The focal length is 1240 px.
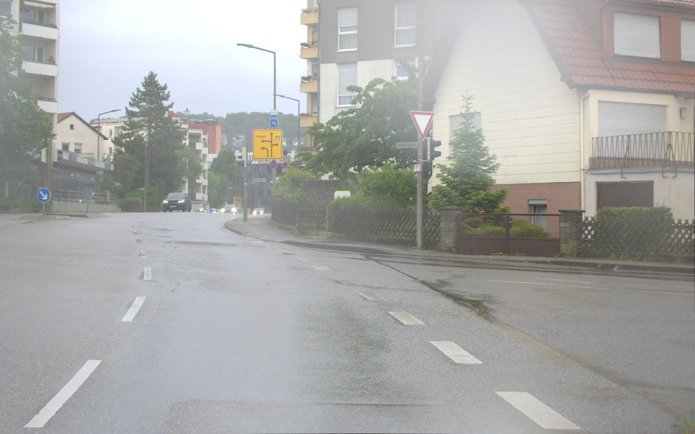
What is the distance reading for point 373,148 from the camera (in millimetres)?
42420

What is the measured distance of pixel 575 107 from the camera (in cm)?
3314

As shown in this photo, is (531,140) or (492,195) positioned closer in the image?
(492,195)

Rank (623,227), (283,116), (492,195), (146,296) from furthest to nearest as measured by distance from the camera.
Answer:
(283,116) > (492,195) > (623,227) > (146,296)

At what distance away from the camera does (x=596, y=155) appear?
32635 mm

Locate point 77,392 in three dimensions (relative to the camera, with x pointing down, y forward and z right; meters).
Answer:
(1.32, 9.13, -1.97)

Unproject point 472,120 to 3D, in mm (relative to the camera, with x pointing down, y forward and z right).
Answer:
(-2761, 37573, 3844)

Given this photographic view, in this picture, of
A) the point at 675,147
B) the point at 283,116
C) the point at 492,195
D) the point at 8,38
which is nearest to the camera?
the point at 492,195

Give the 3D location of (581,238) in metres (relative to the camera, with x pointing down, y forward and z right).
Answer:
(0.61, 28.76, 5.48)

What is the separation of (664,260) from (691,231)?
0.92 m

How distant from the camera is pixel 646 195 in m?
31.1

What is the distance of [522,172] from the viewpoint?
35.2 metres

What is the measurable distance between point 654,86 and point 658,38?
1.87m

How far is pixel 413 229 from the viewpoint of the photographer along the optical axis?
32653 millimetres

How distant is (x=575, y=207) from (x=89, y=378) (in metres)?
24.7

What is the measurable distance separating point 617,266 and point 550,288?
709cm

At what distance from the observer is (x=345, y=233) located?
3572 centimetres

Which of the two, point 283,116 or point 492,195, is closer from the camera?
point 492,195

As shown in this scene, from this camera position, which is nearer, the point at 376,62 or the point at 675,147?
the point at 675,147

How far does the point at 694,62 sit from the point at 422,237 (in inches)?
371

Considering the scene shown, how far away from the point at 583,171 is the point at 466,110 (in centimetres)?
602

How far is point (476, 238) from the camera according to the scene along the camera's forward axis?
30835 mm

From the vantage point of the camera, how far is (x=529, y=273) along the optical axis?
2333 centimetres
